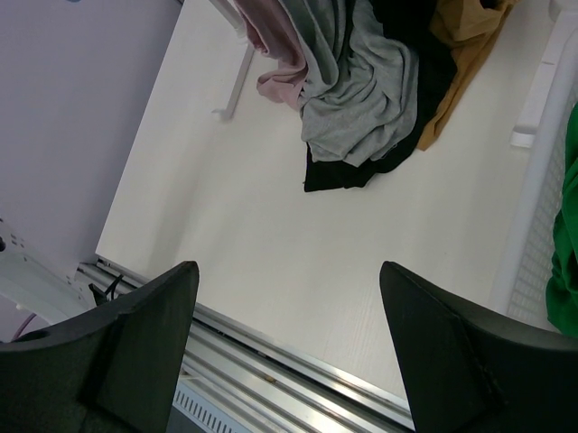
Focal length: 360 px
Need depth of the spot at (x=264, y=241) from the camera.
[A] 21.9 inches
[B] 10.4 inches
[A] 21.9 inches
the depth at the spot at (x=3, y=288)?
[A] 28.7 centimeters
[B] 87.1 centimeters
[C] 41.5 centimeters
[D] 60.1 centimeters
[C] 41.5 centimeters
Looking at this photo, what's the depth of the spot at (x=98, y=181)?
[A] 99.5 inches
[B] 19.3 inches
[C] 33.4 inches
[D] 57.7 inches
[C] 33.4 inches
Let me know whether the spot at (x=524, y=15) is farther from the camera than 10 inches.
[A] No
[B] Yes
[B] Yes
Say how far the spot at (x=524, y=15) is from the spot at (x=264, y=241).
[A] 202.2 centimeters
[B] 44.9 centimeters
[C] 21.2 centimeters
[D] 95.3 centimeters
[B] 44.9 centimeters
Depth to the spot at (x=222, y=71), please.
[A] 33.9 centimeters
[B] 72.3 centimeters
[B] 72.3 centimeters
